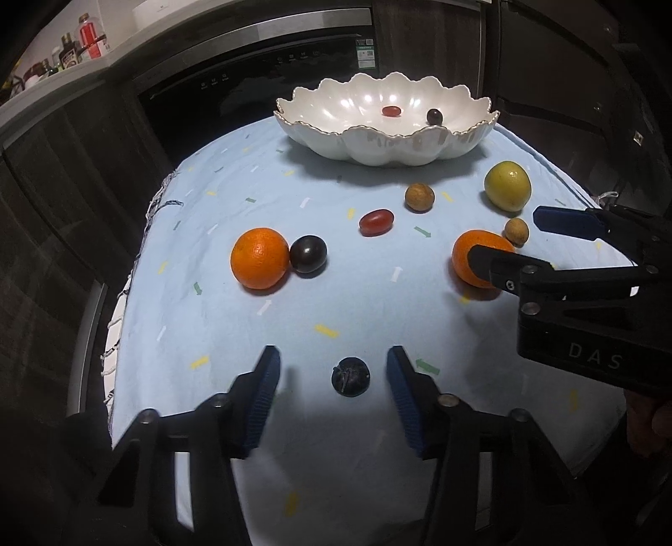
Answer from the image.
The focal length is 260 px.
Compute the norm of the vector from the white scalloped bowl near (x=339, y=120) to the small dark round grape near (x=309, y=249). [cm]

About 27.9 cm apart.

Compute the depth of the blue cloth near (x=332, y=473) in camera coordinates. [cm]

11.2 cm from the camera.

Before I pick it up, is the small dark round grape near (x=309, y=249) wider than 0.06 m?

no

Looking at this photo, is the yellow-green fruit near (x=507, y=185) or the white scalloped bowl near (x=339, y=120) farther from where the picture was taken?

The white scalloped bowl, by depth.

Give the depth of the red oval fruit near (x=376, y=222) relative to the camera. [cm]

Roughly 19.8 cm from the viewpoint.

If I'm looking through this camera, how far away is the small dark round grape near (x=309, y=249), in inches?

7.0 in, roughly.

